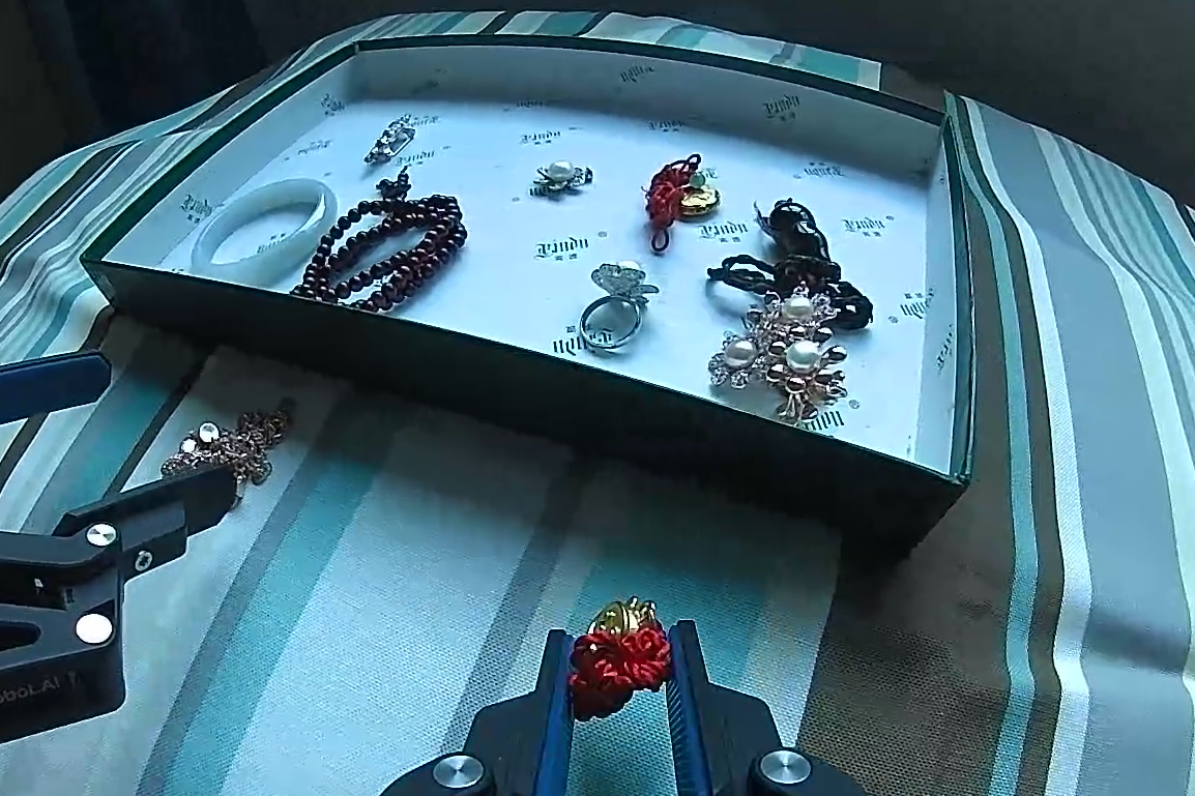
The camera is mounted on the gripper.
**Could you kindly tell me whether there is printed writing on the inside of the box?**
Yes, dark printed writing is repeated across the inside of the box.

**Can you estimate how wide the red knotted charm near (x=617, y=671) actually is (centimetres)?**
approximately 1.8 centimeters

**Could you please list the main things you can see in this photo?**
I can see an open box holding a pale bangle, a dark beaded strand, a ring and other ornaments, along with a striped cloth, a sparkly ornament outside the box, a red and gold charm, and robot grippers.

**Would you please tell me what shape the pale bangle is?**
The pale bangle is a round ring with an open centre.

